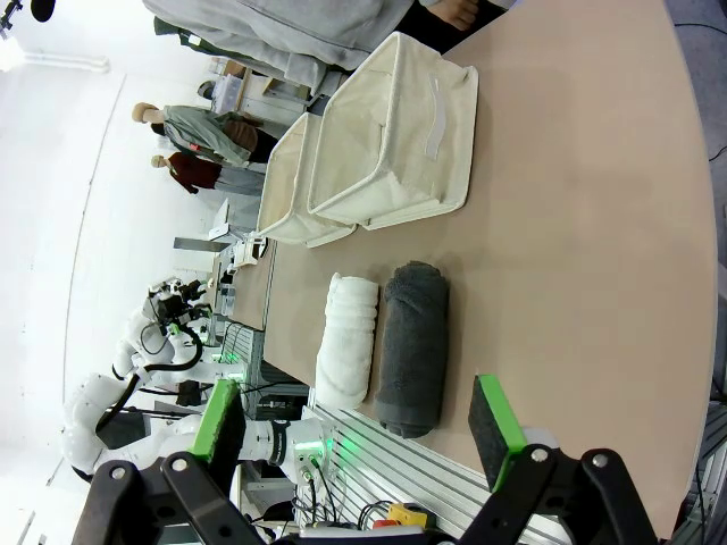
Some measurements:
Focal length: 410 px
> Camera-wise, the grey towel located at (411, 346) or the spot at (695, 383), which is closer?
the spot at (695, 383)
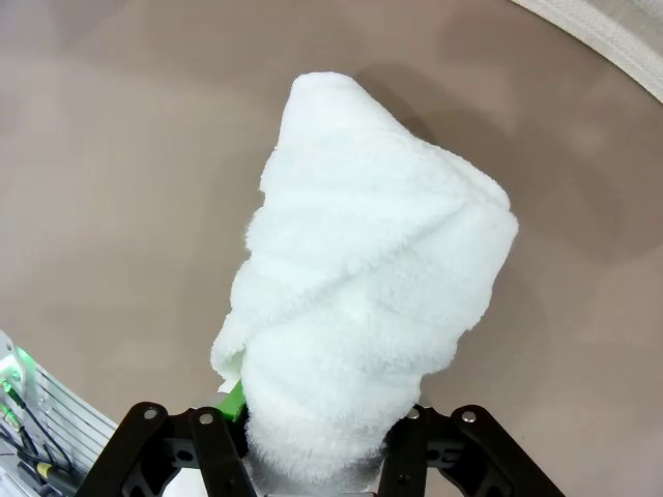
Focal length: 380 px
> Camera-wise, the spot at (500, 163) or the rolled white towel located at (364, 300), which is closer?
the rolled white towel located at (364, 300)
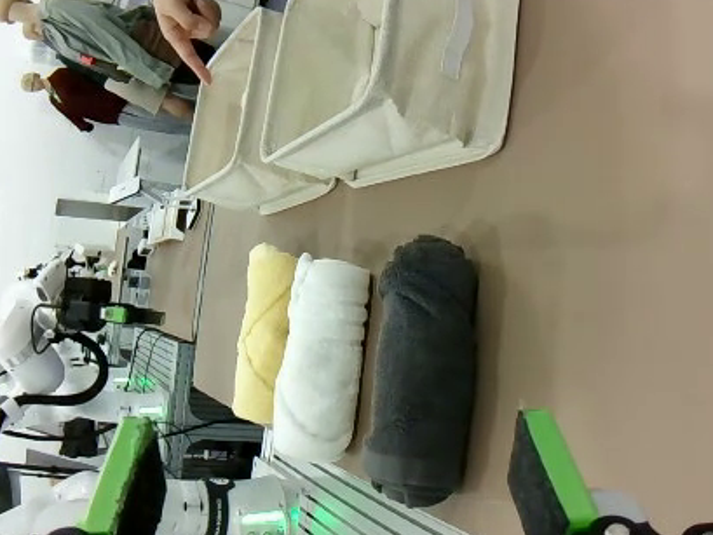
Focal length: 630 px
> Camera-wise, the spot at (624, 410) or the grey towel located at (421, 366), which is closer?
the spot at (624, 410)
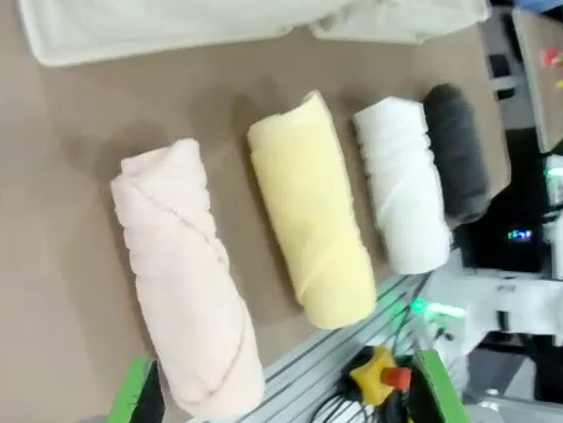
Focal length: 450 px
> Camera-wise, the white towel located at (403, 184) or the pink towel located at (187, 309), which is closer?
the pink towel
